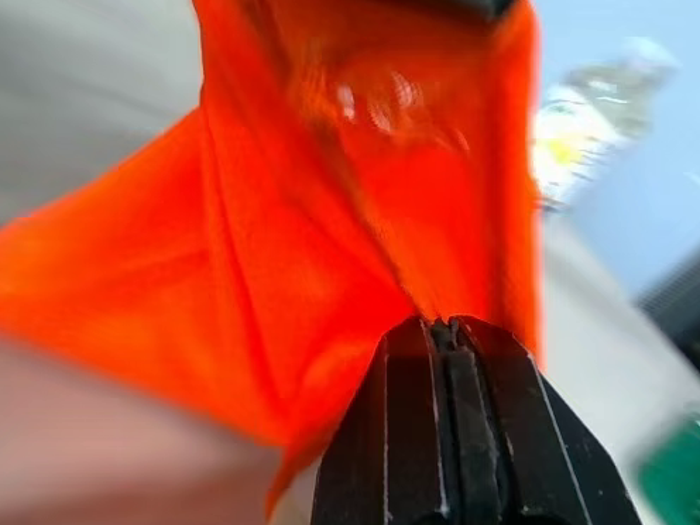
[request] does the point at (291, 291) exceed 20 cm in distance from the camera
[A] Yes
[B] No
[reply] B
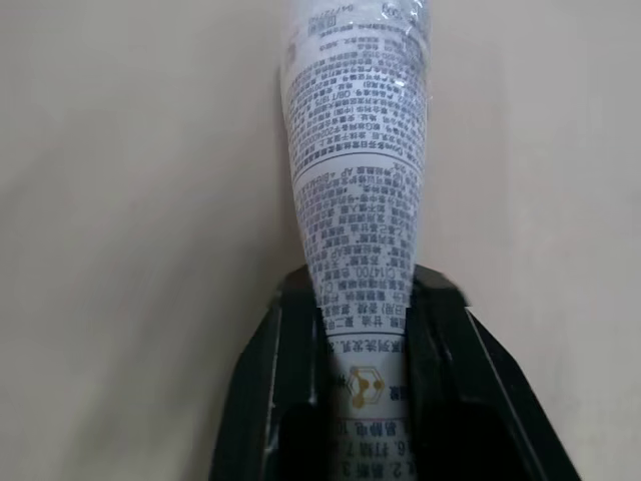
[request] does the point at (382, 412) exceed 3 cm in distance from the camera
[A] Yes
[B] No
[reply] A
